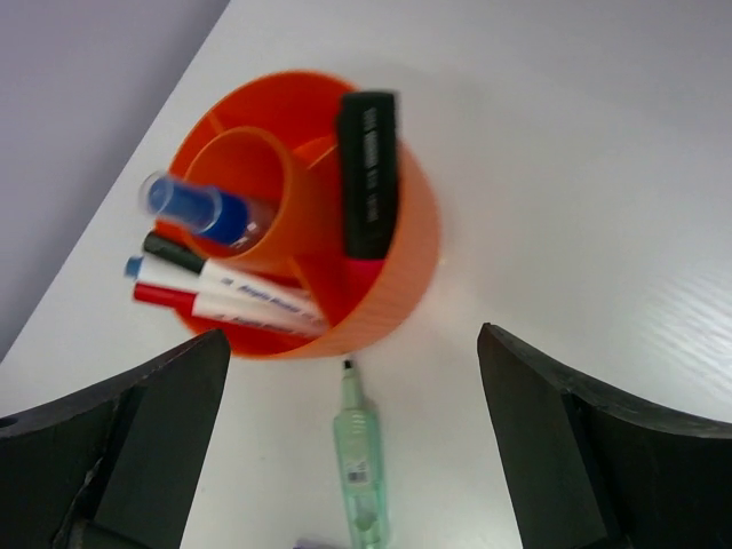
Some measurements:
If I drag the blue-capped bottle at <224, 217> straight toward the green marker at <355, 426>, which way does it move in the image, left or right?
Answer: Right
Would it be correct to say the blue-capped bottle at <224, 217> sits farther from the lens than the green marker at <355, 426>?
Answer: No
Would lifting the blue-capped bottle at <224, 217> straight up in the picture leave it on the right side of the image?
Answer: No
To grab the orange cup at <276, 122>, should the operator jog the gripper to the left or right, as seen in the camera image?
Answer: Left
